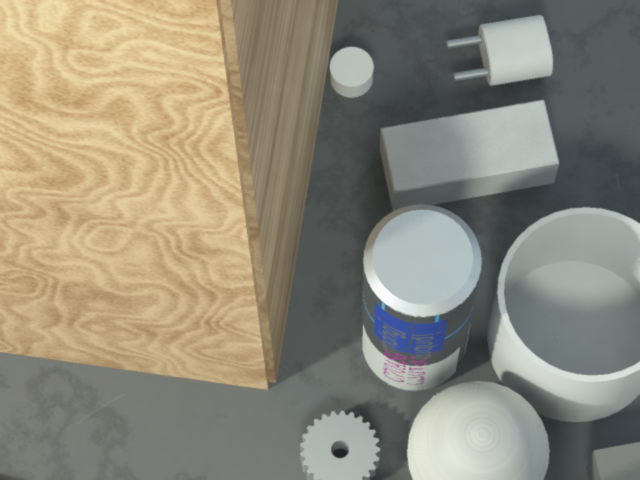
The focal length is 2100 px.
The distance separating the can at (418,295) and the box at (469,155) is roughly 154 millimeters.
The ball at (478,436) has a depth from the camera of 978 millimeters.
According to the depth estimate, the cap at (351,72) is 1099 millimeters from the camera.
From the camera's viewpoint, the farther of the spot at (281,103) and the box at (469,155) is the box at (469,155).
